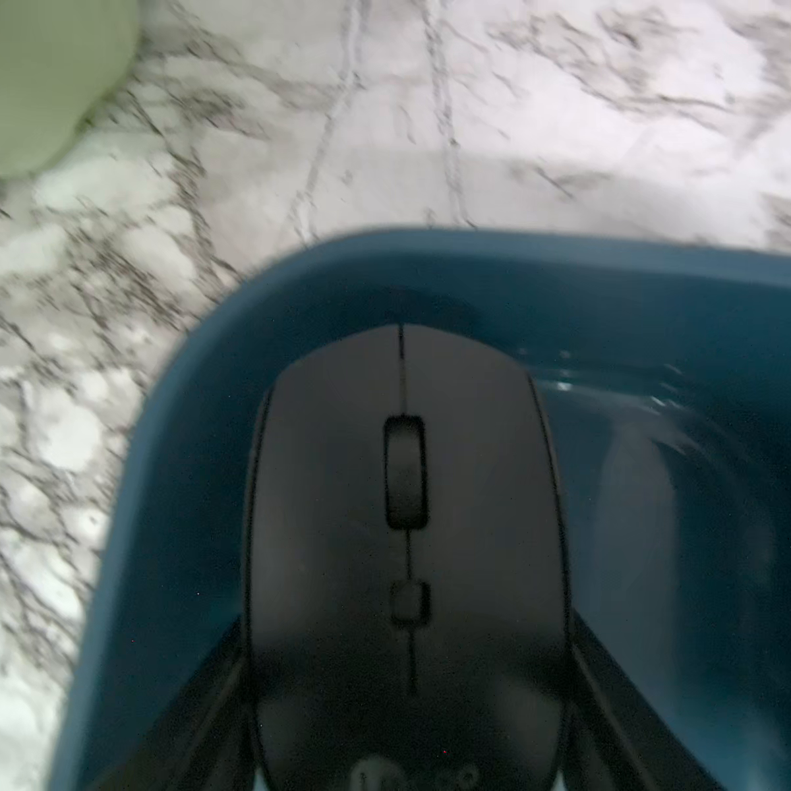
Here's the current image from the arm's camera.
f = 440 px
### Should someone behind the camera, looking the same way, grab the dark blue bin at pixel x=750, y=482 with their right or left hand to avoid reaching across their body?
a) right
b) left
a

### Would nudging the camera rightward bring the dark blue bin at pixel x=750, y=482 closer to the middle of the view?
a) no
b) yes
b

